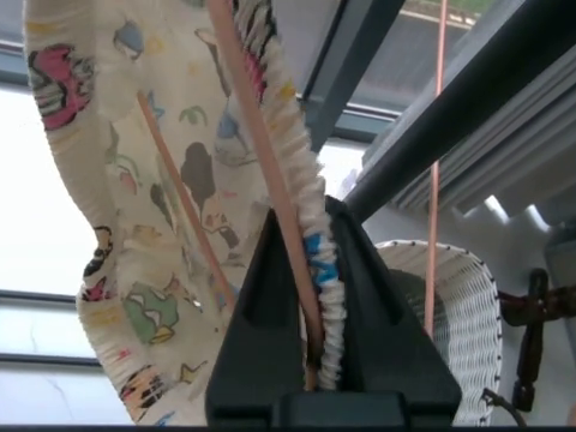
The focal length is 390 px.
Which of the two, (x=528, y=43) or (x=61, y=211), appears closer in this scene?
(x=528, y=43)

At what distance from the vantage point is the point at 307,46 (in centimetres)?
99.7

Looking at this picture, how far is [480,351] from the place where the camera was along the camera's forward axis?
2.301 feet

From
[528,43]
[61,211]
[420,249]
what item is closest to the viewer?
[528,43]

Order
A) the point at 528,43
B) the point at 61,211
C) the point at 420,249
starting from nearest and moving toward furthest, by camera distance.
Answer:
the point at 528,43 → the point at 420,249 → the point at 61,211

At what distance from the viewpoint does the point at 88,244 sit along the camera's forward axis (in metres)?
0.95

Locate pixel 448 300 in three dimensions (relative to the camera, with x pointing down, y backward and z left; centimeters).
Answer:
(17.4, -81.1, -32.8)

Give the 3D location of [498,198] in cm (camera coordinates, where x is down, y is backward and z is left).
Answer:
(-5.2, -119.3, -63.3)

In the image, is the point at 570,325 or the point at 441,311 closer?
the point at 441,311

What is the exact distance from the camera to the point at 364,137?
1.17m

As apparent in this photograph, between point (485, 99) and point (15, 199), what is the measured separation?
3.533 feet

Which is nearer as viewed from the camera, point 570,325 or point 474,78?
point 474,78

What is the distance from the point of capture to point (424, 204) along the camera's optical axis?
1.17 metres

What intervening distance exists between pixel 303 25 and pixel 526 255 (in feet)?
3.17

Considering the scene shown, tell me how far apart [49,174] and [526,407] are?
4.522 feet

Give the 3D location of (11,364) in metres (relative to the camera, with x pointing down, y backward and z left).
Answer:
(0.327, -0.833, 0.609)

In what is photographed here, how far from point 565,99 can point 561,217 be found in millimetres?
609

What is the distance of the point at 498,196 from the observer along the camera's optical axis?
3.877ft

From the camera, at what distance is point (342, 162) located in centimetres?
117.8

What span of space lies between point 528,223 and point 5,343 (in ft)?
4.89

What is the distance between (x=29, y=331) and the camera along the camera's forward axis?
2.815ft

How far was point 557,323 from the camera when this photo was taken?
3.958ft

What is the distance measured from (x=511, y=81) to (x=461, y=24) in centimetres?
89.8
